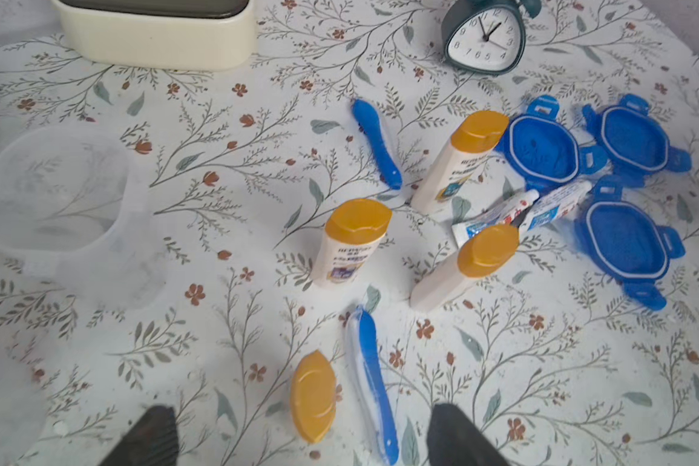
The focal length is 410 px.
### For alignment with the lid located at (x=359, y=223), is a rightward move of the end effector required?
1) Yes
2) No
1

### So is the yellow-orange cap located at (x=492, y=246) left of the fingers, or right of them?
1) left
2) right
2

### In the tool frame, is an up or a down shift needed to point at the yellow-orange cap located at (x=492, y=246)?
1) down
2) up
1

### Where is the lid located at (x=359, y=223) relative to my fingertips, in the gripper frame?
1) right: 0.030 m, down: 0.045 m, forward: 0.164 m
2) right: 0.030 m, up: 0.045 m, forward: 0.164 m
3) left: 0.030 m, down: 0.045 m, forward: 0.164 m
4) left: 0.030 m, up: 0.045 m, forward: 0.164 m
1

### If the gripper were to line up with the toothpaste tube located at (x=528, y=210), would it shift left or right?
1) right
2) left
1

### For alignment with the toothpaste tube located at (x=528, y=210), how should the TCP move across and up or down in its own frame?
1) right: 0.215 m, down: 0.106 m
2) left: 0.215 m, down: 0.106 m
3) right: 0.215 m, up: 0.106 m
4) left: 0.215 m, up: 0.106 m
1

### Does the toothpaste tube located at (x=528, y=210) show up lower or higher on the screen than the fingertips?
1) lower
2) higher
2

